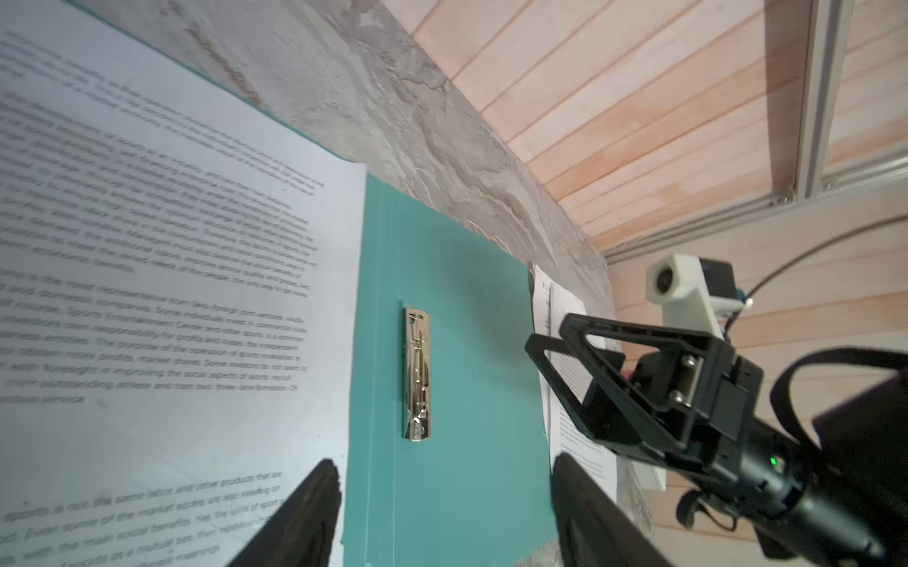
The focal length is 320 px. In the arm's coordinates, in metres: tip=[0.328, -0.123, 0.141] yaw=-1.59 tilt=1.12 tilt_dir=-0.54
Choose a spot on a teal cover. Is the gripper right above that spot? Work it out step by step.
Teal cover: at (446, 501)
Going straight down, the gripper lands at: (273, 464)
Error right in the picture ≈ 0.140 m
Error up in the picture ≈ -0.029 m
Picture right, in the arm's axes = (cos(yaw), sin(yaw)) = (cos(-1.59), sin(-1.59)) = (-0.019, -1.000)
Picture up, in the arm's axes = (-sin(yaw), cos(yaw)) = (1.000, -0.019)
Move = error right × picture right + error up × picture up = 0.140 × (-0.019, -1.000) + (-0.029) × (1.000, -0.019) = (-0.032, -0.139) m
Goal = tip + move = (0.328, -0.123) + (-0.032, -0.139) = (0.296, -0.262) m
Distance to move = √((-0.032)² + (-0.139)²) = 0.143 m
Lined up (within 0.02 m)? 0.143 ≥ 0.02, so no
